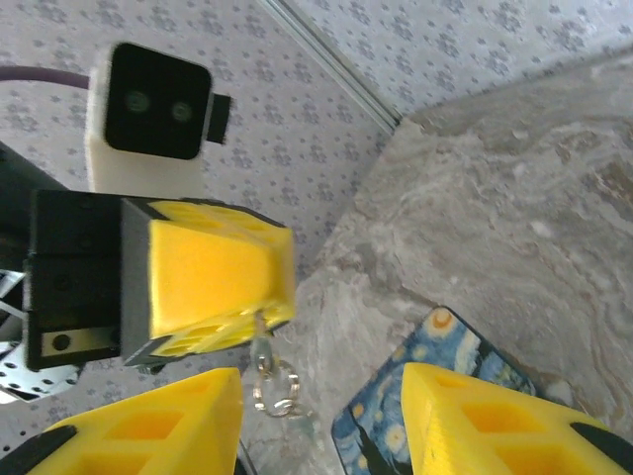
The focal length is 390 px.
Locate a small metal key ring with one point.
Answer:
(271, 380)

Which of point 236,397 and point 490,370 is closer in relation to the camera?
point 236,397

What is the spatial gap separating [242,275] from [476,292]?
39.8 cm

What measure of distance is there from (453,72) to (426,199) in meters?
0.26

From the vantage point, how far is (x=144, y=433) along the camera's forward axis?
73 mm

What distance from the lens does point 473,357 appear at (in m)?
0.32

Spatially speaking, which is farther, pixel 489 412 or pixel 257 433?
pixel 257 433

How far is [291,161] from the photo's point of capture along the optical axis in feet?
2.74

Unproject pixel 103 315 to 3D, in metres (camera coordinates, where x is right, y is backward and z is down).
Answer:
(-0.088, -0.157, 0.032)

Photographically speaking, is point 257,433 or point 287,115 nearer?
point 257,433

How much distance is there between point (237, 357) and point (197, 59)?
0.60 m

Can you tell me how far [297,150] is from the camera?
2.754 feet

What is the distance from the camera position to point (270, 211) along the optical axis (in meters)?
0.82

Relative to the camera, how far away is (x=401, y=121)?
2.999 ft

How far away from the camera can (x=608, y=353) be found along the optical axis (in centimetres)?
31.1

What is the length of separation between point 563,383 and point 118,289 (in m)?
0.35

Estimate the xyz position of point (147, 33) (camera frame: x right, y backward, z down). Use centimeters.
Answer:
(-30.7, -69.1, -37.0)

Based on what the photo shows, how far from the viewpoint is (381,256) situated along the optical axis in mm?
625
